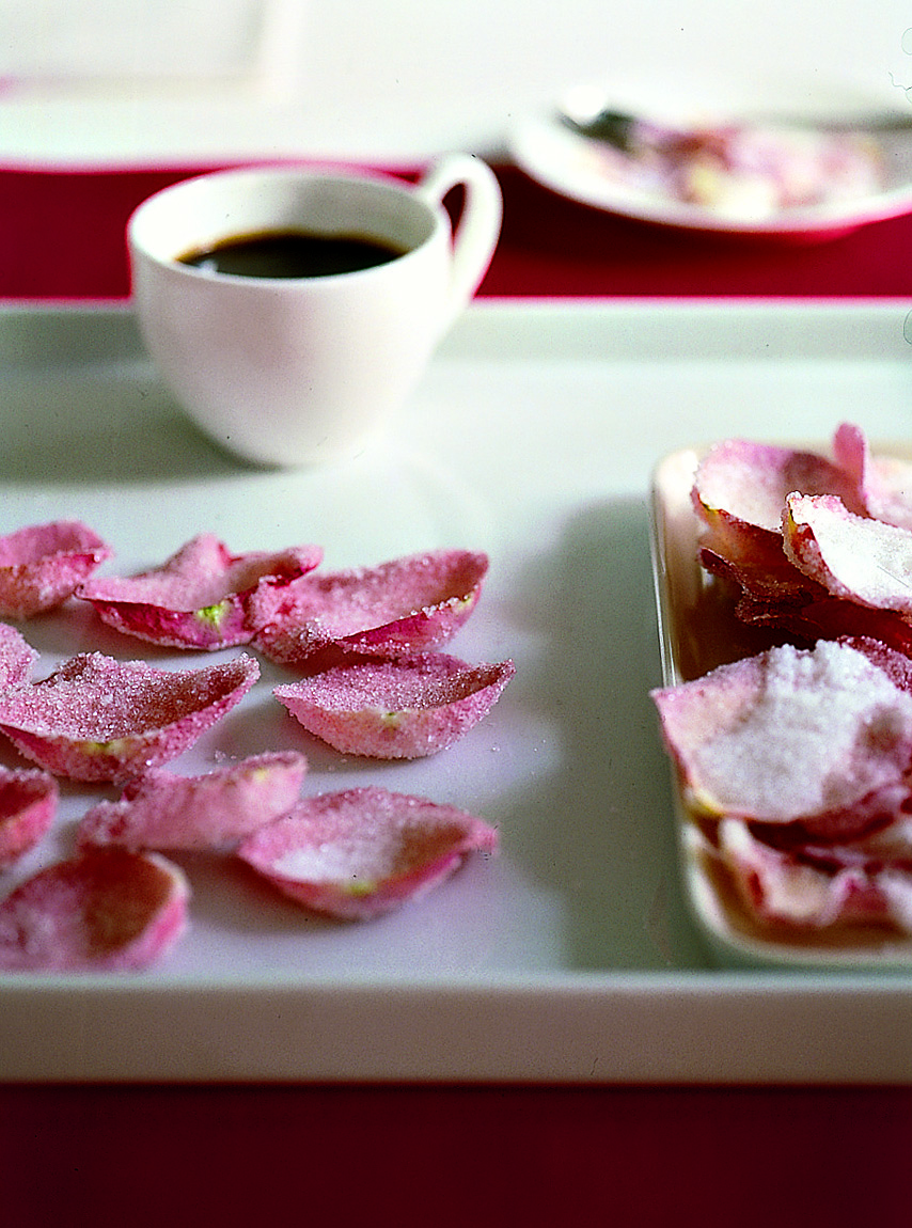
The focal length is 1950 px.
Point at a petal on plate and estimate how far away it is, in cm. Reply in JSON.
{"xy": [363, 851], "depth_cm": 38.2}
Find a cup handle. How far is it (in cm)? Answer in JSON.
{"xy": [469, 223], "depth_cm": 52.4}
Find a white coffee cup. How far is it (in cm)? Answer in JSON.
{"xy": [307, 325], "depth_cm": 46.9}
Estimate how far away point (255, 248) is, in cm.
51.5
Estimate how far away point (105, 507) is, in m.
0.49
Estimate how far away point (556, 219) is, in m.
0.64
